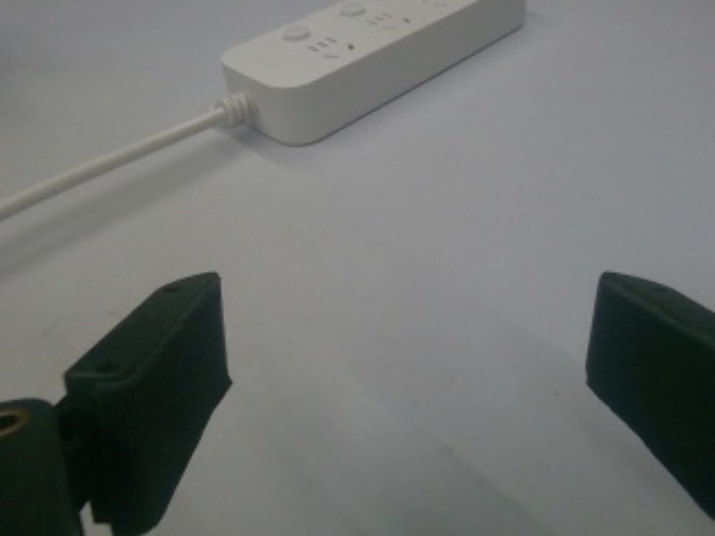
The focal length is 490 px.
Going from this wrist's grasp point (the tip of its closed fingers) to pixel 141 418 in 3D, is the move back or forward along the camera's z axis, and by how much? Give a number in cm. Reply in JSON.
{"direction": "back", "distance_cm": 4.9}

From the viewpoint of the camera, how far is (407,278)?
178mm

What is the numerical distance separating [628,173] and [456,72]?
12.1 centimetres

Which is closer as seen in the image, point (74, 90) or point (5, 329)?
point (5, 329)

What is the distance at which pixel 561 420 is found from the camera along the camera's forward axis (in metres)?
0.14

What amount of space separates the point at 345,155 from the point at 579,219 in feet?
0.36

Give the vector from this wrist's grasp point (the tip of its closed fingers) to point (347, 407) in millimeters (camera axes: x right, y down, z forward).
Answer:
(-11, 35, 31)

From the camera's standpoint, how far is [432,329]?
0.529 feet

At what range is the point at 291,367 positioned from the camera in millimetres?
155

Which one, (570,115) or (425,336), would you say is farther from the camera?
(570,115)

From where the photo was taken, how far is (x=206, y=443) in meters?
0.14

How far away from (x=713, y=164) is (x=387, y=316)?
0.17 metres

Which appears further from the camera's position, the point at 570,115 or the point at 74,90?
the point at 74,90

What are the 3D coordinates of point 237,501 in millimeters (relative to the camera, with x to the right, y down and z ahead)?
(-31, 61, 127)

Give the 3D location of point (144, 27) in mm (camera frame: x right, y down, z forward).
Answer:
(-166, -187, 374)

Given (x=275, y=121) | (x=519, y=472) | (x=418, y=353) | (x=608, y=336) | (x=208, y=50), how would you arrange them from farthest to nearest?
(x=208, y=50), (x=275, y=121), (x=418, y=353), (x=519, y=472), (x=608, y=336)

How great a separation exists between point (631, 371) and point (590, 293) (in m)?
0.09

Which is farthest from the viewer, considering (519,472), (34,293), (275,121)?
(275,121)

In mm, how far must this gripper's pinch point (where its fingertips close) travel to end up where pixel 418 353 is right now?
49

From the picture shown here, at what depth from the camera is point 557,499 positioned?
0.12 m

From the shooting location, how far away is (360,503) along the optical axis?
125 mm

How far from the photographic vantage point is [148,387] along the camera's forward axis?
2.57 inches

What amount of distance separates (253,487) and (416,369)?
0.06 m

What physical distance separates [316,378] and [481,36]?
0.808ft

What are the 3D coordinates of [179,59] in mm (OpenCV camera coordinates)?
(-121, -142, 327)

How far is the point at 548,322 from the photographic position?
160mm

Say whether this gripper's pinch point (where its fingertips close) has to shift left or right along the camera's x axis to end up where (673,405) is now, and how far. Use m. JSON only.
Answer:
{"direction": "right", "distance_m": 0.043}
